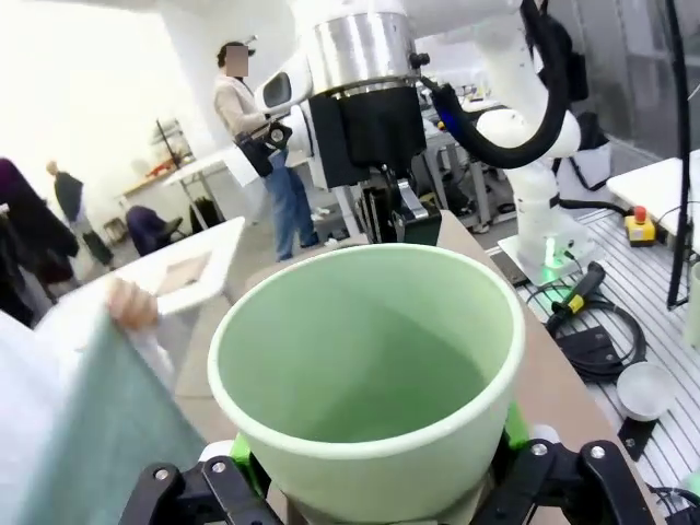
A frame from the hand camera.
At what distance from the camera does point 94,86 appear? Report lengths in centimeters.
From where the picture was taken, point 94,86 is about 432.8 cm away.
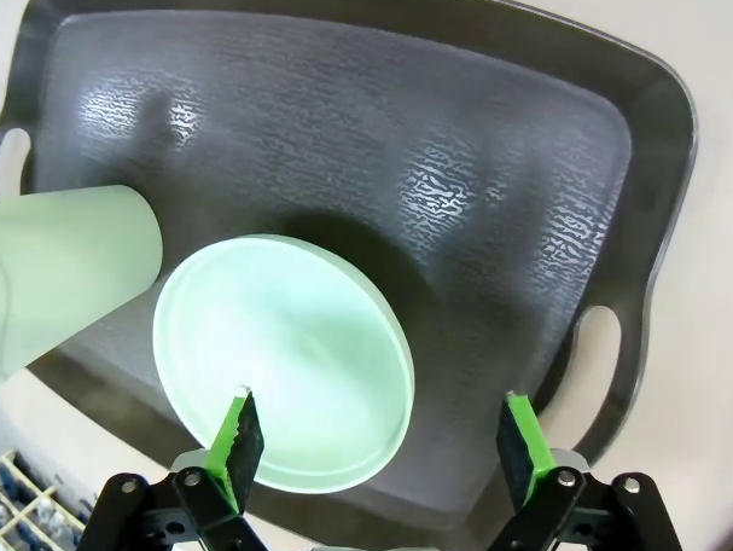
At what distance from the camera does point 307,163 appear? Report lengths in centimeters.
From where the picture was taken, point 307,163 is about 19.5 cm away.
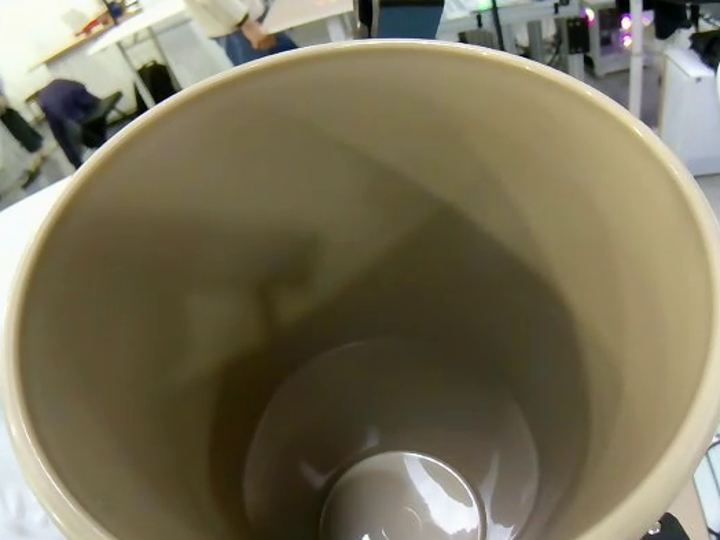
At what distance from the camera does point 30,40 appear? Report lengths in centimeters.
From where the picture was taken, point 30,40 is about 404.0 cm away.
